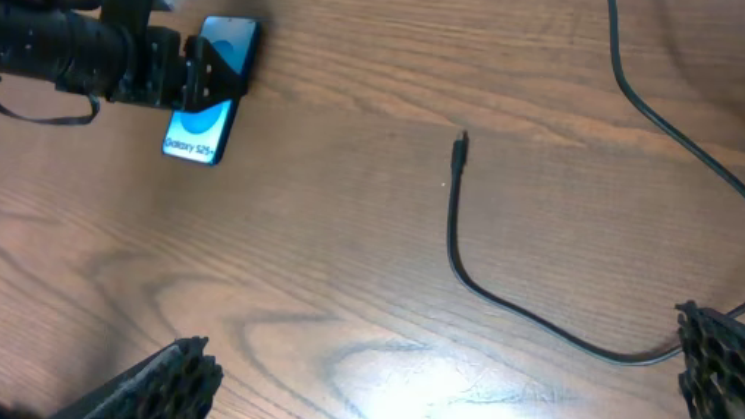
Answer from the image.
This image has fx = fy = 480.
1. sideways move needed to align with the phone?
228mm left
2. What's the along-axis gap between the gripper tips and the phone?
about 378mm
